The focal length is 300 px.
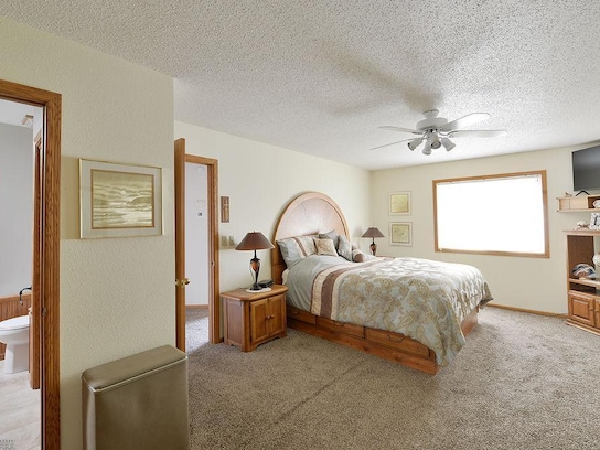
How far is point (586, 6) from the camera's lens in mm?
1489

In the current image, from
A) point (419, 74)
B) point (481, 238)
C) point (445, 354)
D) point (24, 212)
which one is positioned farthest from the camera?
point (481, 238)

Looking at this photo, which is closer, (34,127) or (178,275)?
(178,275)

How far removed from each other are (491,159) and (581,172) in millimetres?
1172

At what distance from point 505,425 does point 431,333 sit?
777 millimetres

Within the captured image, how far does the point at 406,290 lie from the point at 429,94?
1816mm

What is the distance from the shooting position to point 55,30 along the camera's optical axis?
5.52 ft

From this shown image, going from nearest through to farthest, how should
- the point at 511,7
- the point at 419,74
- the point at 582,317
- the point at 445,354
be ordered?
1. the point at 511,7
2. the point at 419,74
3. the point at 445,354
4. the point at 582,317

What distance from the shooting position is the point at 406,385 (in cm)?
258

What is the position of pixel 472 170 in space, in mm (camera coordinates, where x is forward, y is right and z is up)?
(5131, 2979, 943)

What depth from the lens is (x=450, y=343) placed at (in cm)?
267

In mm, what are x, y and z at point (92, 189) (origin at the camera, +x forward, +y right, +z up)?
(1834, -1266, 219)

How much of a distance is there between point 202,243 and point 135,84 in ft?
11.3

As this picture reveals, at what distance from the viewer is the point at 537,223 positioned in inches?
181

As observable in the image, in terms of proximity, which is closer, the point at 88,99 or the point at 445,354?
the point at 88,99

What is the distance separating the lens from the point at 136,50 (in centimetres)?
189

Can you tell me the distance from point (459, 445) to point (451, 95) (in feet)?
8.50

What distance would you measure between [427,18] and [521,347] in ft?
11.4

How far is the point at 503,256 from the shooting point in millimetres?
4904

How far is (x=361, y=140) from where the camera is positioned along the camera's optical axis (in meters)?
4.00

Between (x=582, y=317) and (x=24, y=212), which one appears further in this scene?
(x=582, y=317)

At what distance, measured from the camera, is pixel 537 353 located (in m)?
3.14

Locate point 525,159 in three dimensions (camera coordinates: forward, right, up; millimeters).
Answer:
(4641, 3527, 1027)
